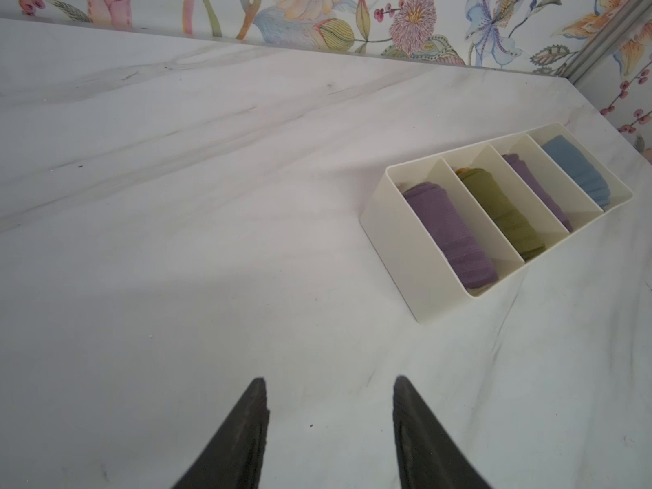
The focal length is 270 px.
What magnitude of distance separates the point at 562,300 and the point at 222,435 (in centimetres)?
36.4

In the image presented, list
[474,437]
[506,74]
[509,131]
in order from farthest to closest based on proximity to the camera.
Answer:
1. [506,74]
2. [509,131]
3. [474,437]

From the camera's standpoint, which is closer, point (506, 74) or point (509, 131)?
point (509, 131)

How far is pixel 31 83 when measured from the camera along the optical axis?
269 mm

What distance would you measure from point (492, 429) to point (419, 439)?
20.4 centimetres

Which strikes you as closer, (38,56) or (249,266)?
(249,266)

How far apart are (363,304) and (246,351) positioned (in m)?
0.101

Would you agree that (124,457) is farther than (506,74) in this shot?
No

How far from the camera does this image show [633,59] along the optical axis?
55.3 centimetres

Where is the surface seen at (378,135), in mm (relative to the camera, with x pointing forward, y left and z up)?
(354, -69, 134)

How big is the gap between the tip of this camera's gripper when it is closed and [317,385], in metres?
0.118

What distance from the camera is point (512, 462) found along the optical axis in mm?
208

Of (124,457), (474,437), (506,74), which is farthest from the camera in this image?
(506,74)

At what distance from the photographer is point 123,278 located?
20.7 cm

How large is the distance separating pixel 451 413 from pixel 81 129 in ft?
1.309

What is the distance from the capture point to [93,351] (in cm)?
18.4

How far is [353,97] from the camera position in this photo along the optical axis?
380 millimetres

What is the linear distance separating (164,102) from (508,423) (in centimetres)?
43.3

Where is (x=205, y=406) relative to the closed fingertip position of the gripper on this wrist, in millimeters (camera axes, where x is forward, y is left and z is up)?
(88, 80, -50)

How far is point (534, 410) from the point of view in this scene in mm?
231

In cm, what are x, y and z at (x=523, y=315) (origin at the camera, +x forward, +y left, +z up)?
(27.3, -19.9, -6.7)

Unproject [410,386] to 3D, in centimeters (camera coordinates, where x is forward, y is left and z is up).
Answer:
(8.5, -2.6, -4.1)

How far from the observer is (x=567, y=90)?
56.8 centimetres

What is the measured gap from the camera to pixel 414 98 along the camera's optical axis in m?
0.417

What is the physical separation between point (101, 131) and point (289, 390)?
280mm

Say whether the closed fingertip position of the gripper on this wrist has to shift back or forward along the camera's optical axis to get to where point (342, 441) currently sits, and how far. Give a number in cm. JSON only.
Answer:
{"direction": "forward", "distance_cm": 9.6}

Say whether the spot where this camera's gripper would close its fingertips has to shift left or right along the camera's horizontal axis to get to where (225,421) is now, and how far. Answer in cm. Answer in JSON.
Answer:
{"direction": "left", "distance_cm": 2.8}
